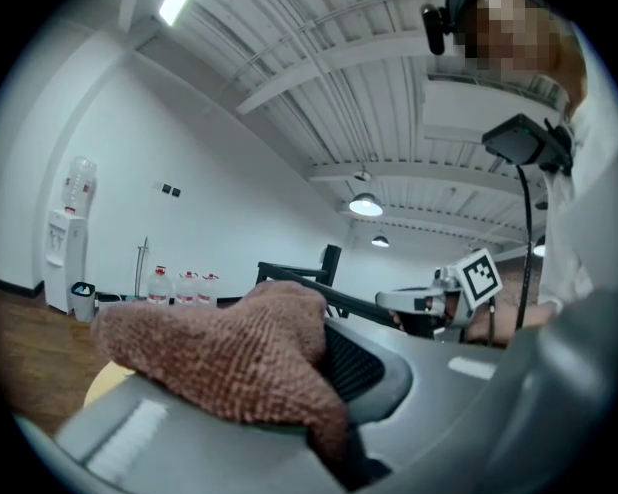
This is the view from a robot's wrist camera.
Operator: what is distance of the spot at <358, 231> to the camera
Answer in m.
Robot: About 5.147 meters
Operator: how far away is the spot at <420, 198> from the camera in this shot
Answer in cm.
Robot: About 267.4 centimeters
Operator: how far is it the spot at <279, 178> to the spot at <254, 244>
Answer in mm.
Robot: About 1150 millimeters
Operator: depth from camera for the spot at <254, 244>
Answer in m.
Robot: About 2.213 meters
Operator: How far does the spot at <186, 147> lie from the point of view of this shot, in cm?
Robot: About 117.2 centimeters
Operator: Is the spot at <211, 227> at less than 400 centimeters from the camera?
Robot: Yes
